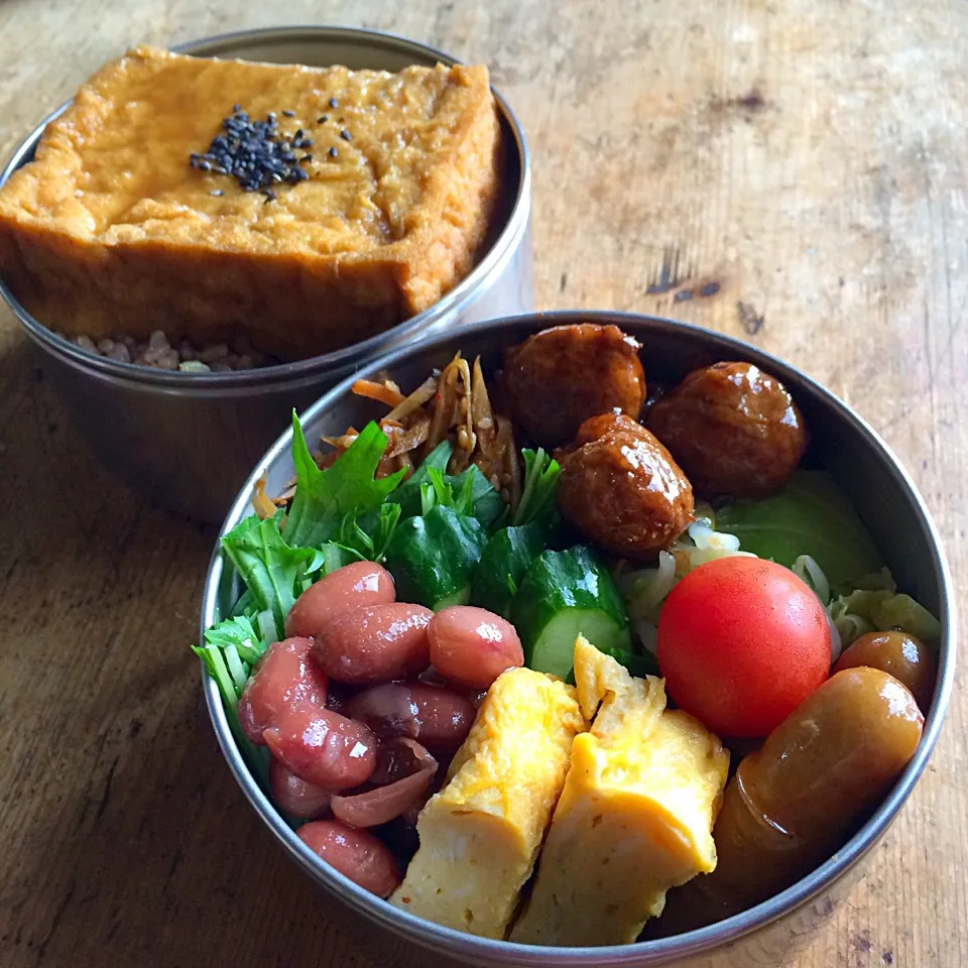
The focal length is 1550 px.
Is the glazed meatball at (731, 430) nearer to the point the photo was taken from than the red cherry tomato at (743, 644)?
no
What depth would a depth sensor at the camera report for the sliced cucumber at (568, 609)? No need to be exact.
256 millimeters
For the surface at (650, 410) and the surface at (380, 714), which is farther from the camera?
the surface at (650, 410)
